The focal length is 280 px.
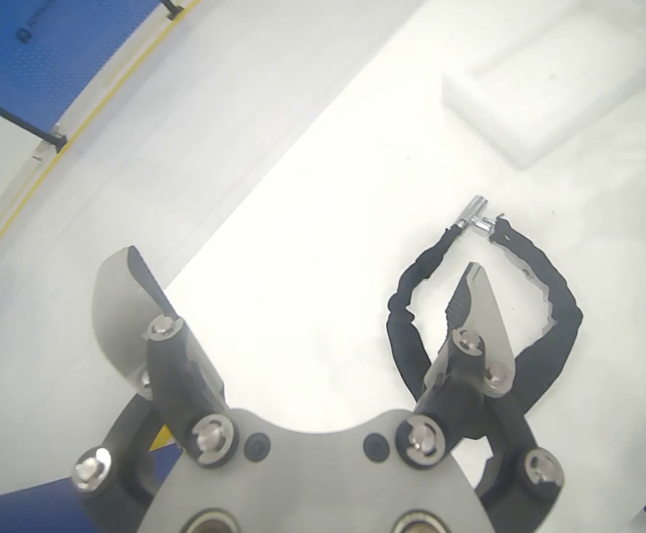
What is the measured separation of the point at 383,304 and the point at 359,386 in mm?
103

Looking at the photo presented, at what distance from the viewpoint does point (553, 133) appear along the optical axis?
291mm

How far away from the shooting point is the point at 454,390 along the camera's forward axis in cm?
7.6

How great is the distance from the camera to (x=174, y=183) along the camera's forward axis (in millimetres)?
1599

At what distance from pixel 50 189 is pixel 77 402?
1.810 m

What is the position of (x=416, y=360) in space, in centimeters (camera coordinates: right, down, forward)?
(10.2, 10.2, 31.1)

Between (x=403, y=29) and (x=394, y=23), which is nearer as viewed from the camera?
(x=403, y=29)

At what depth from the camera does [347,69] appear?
136.8cm

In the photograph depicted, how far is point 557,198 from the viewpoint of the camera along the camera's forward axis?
12.28 inches

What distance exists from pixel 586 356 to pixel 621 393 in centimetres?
4.4

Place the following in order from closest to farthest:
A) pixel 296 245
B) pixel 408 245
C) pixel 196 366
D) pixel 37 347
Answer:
pixel 196 366
pixel 408 245
pixel 296 245
pixel 37 347

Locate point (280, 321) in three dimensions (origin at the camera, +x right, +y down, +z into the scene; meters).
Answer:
(-0.061, 0.078, 0.405)

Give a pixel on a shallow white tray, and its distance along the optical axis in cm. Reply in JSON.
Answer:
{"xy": [556, 89], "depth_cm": 33.6}

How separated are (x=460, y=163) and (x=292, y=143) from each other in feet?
3.794

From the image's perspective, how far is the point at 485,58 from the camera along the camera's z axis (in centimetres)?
35.4

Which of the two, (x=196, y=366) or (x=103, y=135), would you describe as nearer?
(x=196, y=366)

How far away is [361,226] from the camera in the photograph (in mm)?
396

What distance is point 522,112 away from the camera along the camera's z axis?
0.348 m

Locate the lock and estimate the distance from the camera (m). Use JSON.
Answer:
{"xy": [561, 306], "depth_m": 0.272}
